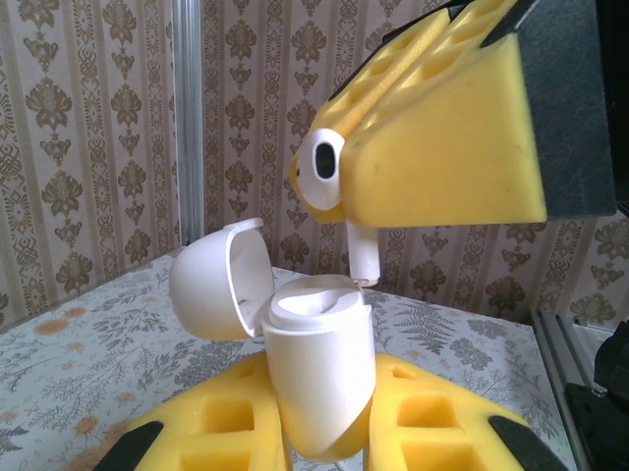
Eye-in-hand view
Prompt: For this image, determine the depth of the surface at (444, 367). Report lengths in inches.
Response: 20.4 inches

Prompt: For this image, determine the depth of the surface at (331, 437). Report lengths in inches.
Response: 2.6 inches

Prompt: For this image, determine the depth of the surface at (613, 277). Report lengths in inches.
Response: 24.9 inches

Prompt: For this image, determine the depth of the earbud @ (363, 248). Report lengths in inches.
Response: 3.2 inches

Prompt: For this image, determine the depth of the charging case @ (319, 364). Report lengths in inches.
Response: 2.5 inches

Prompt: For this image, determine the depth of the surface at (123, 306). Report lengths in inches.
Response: 23.5 inches

